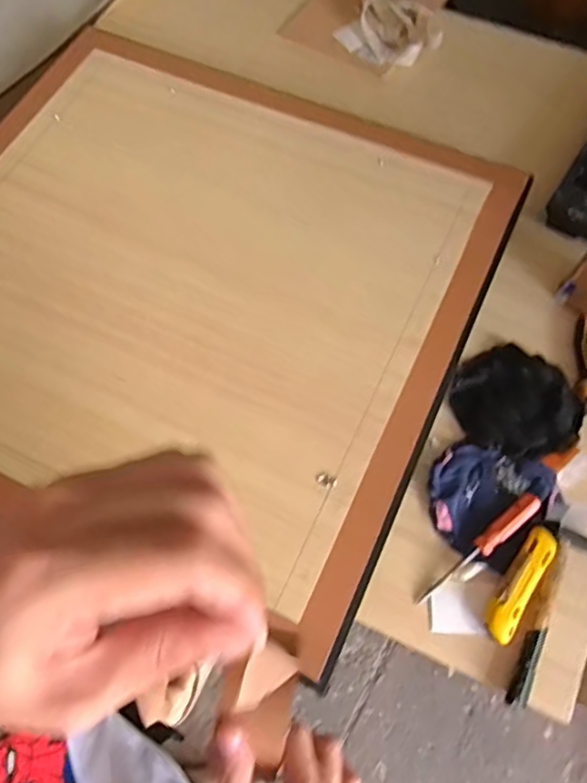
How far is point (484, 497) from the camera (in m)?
0.682
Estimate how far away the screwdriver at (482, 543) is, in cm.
66.5
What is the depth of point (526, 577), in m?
0.642
